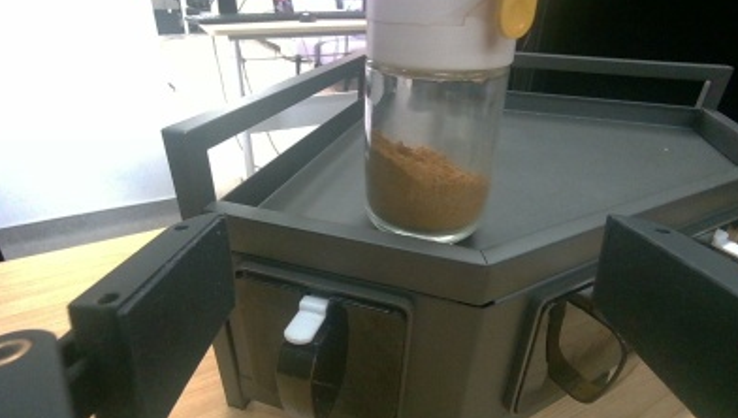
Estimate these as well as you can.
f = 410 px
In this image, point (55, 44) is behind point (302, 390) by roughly 119.6 centimetres.
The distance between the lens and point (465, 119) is 15.2 centimetres.
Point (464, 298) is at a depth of 15.5 centimetres.
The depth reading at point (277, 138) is 259.9 centimetres.
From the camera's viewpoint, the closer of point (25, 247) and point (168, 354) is point (168, 354).
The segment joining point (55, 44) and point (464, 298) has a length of 172.5 centimetres.
